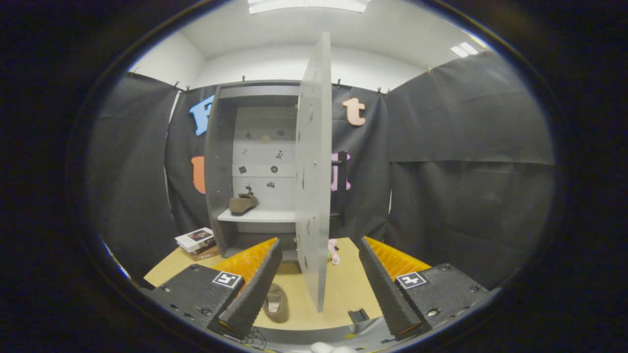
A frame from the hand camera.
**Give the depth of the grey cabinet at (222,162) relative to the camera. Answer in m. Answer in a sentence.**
The range from the camera to the grey cabinet at (222,162) is 0.257 m.

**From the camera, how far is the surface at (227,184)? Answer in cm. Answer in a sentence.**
From where the picture was taken, the surface at (227,184) is about 27.7 cm away.

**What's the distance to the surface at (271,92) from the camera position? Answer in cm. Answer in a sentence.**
The estimated depth of the surface at (271,92) from the camera is 23.3 cm.

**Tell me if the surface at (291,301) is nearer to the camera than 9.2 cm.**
No.

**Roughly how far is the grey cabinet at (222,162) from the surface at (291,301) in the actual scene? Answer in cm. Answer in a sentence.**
Taking depth into account, the grey cabinet at (222,162) and the surface at (291,301) are 30.7 cm apart.

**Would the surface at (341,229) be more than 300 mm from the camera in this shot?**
Yes.

